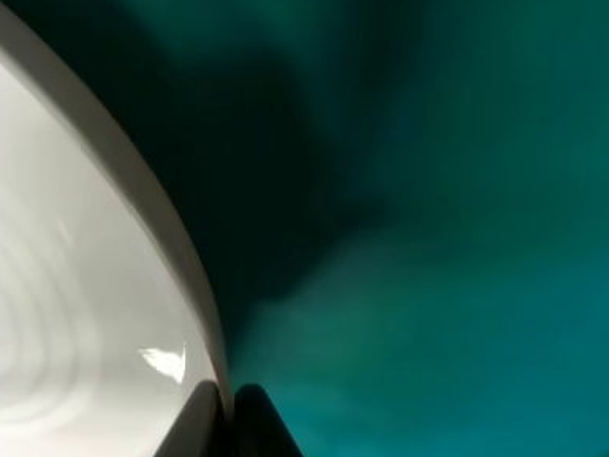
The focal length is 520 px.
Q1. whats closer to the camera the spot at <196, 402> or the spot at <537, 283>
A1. spot at <196, 402>

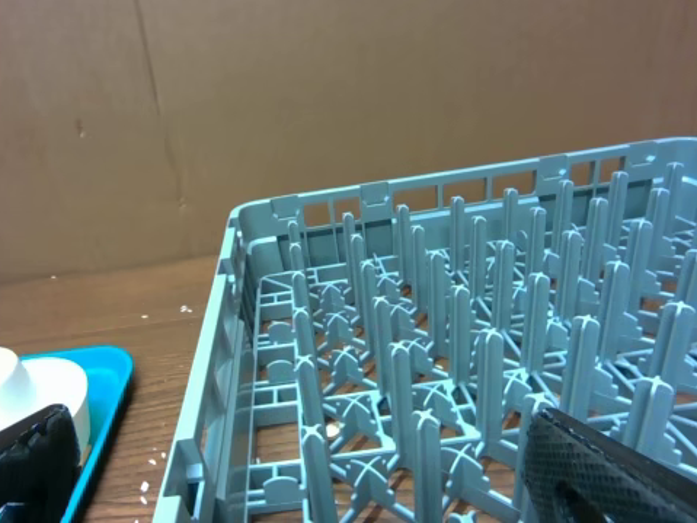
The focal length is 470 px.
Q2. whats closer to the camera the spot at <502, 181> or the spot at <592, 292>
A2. spot at <592, 292>

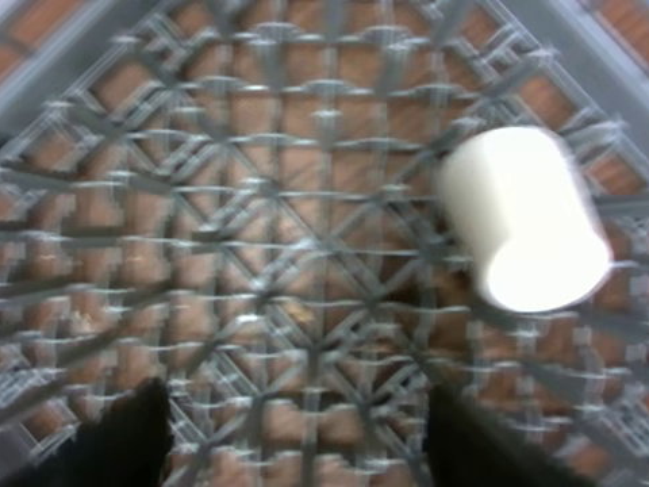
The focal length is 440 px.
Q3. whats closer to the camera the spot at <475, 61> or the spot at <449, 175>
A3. spot at <449, 175>

